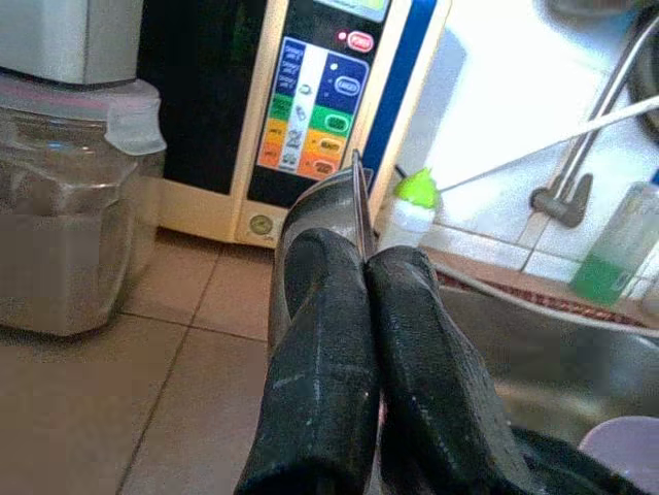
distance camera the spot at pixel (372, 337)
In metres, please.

Close to 0.07 m.

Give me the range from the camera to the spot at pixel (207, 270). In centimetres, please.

Around 35 cm.

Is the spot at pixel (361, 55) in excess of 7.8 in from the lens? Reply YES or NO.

YES

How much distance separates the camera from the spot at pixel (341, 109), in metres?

It's 0.33 m away.

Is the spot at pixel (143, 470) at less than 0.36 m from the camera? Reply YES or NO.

YES

